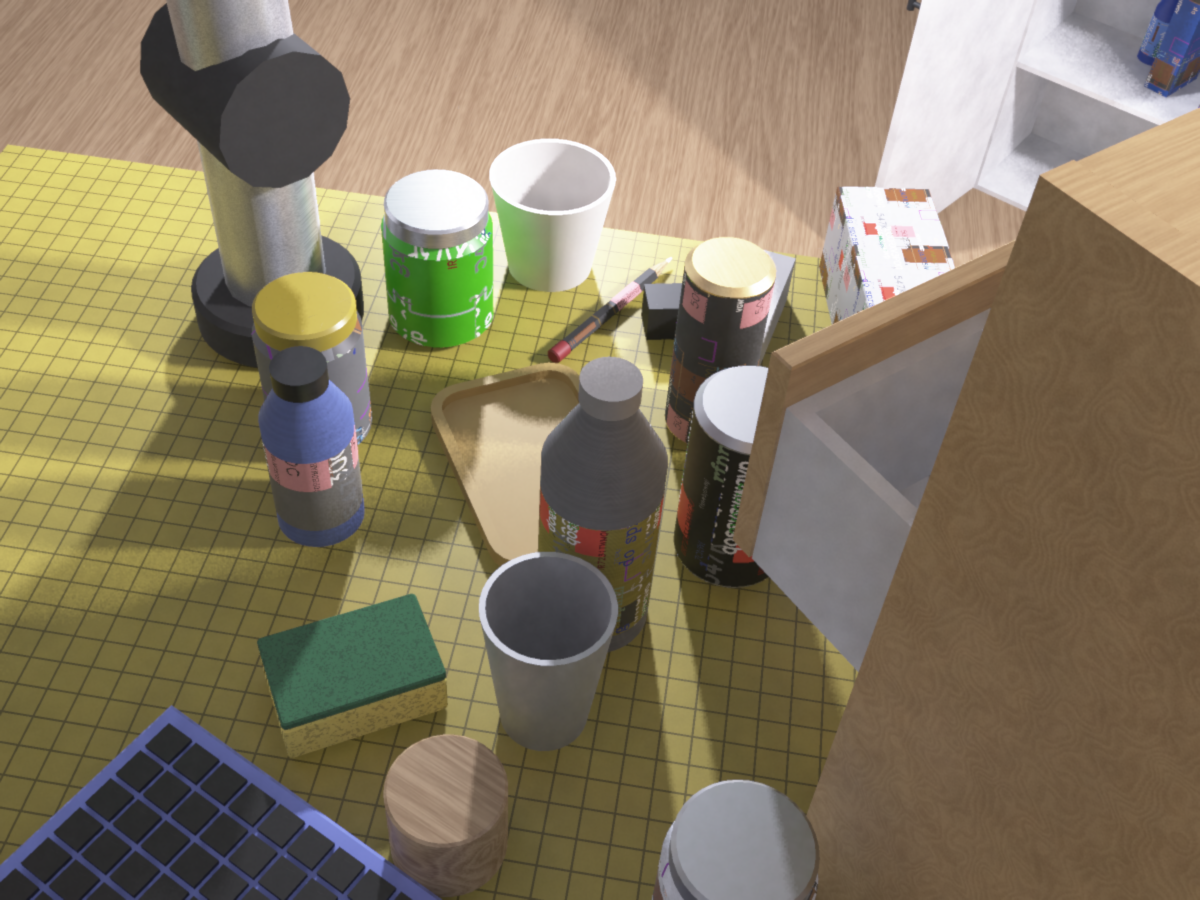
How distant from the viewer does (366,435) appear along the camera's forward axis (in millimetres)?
821

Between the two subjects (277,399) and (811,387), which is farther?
(277,399)

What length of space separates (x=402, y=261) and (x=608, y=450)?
271mm

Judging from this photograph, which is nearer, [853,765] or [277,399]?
[853,765]

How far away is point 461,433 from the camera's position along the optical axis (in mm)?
831

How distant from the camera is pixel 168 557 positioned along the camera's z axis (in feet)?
2.484

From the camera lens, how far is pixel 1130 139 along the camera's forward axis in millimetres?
354

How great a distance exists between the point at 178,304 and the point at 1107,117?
1.881 meters

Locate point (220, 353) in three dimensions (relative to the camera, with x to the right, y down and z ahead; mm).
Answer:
(-249, -63, 864)

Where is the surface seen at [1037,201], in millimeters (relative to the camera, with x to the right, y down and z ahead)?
(114, -65, 344)

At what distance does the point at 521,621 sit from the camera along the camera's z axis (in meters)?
0.678

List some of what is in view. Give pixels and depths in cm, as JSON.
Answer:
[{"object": "pencil", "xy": [604, 313], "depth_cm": 90.5}, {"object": "cup", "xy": [551, 186], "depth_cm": 94.3}]

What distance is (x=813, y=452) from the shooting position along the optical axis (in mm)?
518

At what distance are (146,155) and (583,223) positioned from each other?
157.3 cm

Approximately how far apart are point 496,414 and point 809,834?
1.287 feet

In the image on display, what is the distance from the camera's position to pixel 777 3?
2.684 metres

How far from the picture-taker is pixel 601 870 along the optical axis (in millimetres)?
644

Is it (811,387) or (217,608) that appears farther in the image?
(217,608)
